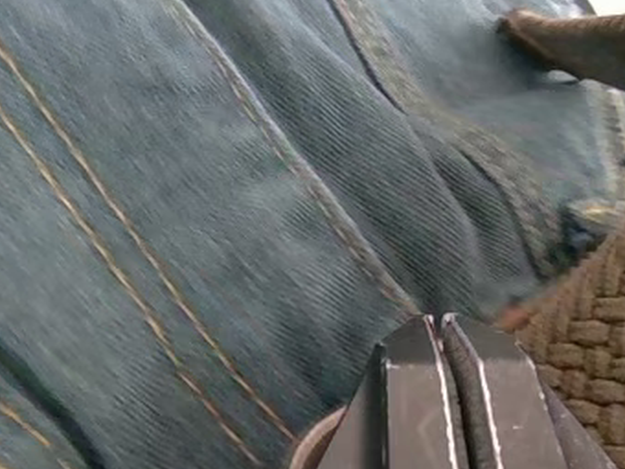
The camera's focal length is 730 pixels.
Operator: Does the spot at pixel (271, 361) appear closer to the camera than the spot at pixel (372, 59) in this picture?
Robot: Yes
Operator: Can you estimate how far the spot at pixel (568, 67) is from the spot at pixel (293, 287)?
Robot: 10.7 centimeters
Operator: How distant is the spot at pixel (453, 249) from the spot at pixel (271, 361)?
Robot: 4.5 centimeters
